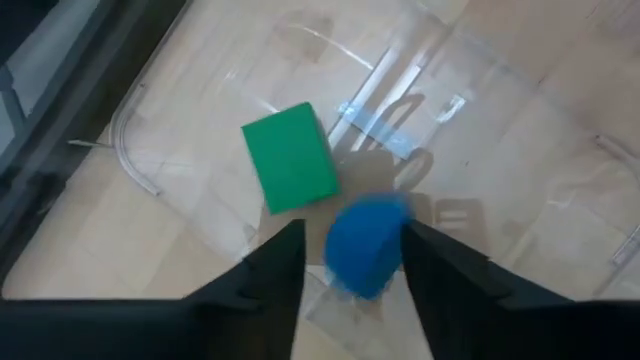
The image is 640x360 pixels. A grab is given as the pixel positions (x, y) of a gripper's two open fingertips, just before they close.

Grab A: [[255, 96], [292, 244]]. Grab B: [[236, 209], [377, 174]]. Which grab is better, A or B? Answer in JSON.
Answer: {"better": "A", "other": "blocked"}

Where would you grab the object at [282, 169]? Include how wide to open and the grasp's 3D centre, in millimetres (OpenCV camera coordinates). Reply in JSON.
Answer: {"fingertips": [[245, 180], [353, 143]], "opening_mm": 51, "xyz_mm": [-11, -9, 144]}

